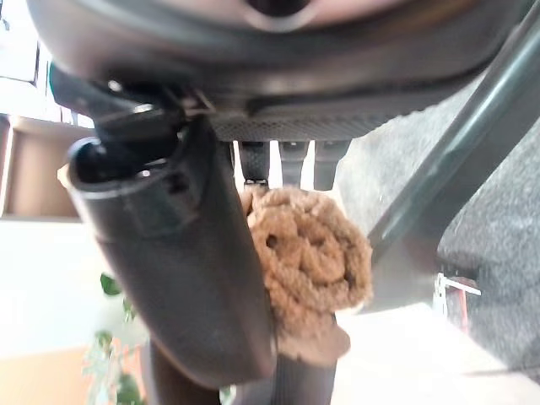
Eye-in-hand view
Prompt: Now determine: point (248,15) or point (193,293), which is farther from the camera? Return JSON.
Response: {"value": "point (193,293)"}

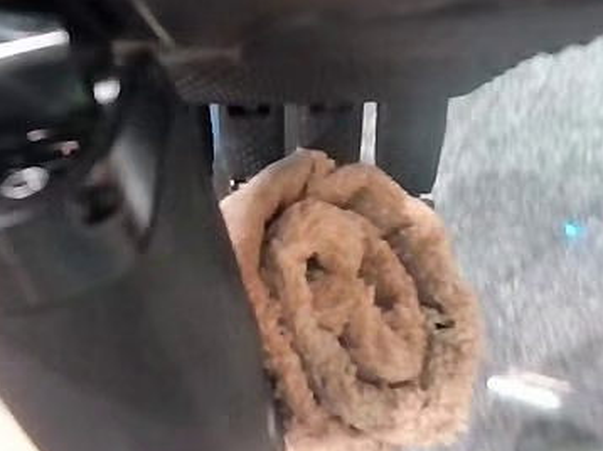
Prompt: Now determine: point (388,145) or point (583,399), which is farther from the camera? Return JSON.
Response: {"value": "point (583,399)"}

